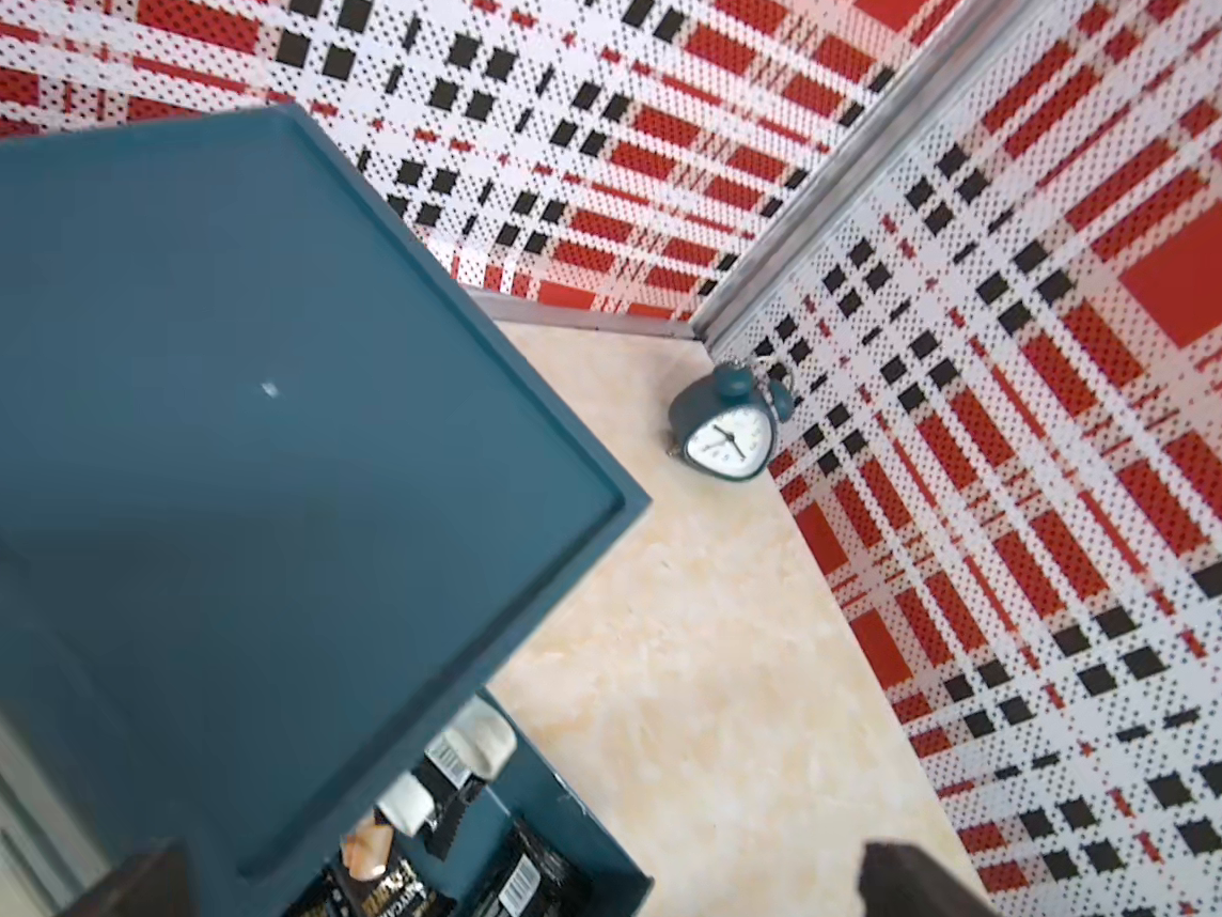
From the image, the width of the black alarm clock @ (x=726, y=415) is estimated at 95 mm.
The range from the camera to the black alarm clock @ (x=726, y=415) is 624 mm.
